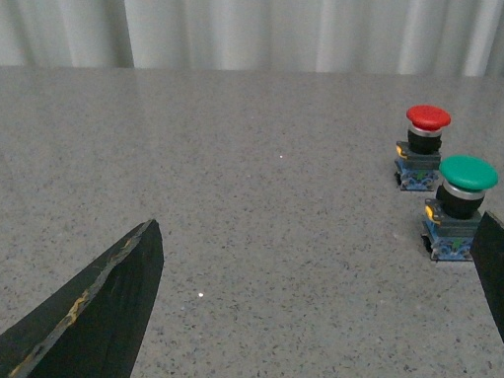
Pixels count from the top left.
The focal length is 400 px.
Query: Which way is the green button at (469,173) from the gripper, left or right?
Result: right
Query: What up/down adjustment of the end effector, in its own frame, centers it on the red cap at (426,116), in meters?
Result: down 0.083
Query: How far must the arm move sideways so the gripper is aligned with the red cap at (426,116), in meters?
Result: right 0.122
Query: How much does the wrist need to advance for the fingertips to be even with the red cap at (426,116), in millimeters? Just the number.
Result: 233
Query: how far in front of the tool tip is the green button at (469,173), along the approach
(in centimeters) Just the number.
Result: 14.2
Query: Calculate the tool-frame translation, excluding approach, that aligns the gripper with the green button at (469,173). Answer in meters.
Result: right 0.121 and down 0.081
